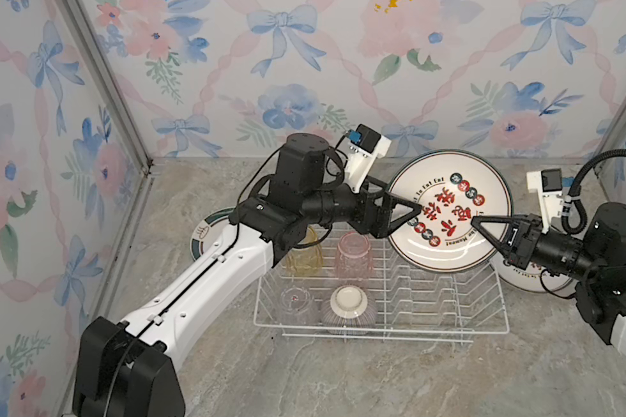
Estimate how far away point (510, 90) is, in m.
1.109
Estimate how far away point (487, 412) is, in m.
0.845
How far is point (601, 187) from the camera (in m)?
1.235
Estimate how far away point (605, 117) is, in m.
1.159
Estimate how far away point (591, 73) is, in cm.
106.8
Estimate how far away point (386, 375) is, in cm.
88.3
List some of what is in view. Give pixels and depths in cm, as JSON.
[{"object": "clear glass cup", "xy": [294, 299], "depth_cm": 86.1}, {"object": "striped ceramic bowl", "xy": [349, 302], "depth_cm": 89.3}]
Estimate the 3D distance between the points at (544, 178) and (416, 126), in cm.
54.8
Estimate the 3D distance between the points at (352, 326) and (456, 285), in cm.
24.4
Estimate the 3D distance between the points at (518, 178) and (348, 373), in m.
0.658
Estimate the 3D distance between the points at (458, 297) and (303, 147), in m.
0.524
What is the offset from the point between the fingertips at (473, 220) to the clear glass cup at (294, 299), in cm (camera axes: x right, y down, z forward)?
-29.3, 14.4, 10.8
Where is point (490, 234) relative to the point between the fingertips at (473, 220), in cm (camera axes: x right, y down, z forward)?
2.4, 2.1, -1.5
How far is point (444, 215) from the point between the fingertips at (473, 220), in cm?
4.6
